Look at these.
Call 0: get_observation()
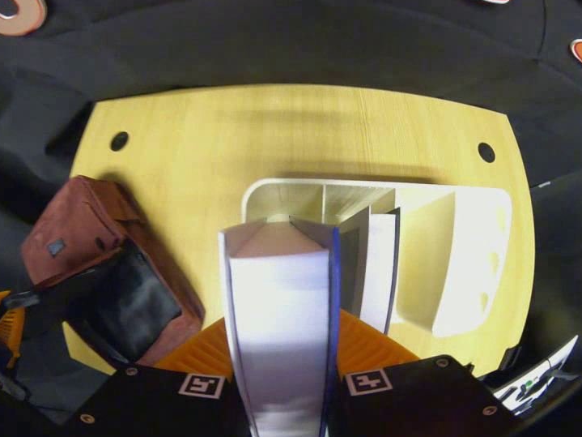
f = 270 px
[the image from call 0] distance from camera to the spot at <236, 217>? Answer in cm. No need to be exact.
42

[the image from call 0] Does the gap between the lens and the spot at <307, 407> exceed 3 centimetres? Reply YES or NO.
YES

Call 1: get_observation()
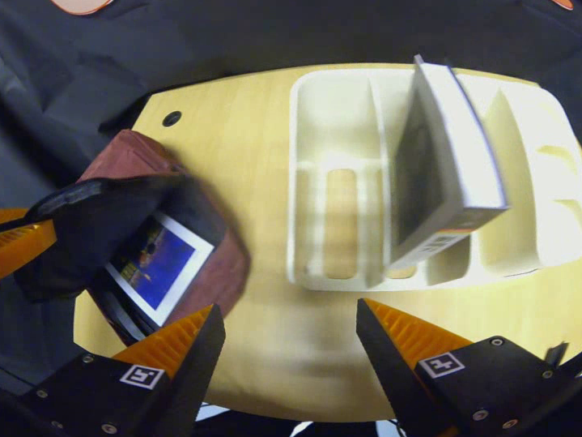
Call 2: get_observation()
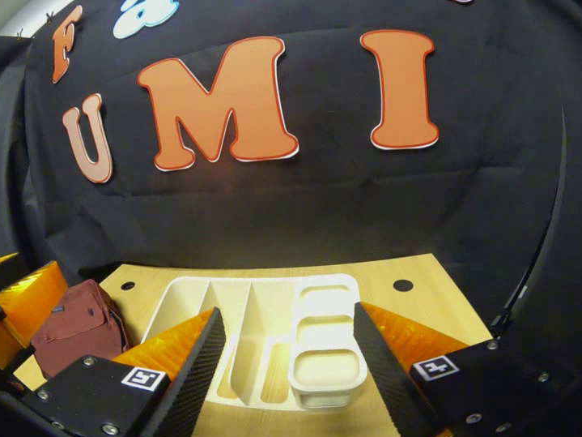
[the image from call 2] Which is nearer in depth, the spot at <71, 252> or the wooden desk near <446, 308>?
wooden desk near <446, 308>

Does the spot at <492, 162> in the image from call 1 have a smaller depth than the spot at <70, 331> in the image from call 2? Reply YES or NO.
YES

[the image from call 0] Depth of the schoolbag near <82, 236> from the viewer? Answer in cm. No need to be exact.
34

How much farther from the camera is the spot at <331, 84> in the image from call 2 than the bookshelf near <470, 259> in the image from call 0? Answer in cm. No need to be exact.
16

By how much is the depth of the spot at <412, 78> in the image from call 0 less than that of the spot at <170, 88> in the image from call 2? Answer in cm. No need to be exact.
10

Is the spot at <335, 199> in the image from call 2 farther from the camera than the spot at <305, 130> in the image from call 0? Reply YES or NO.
YES

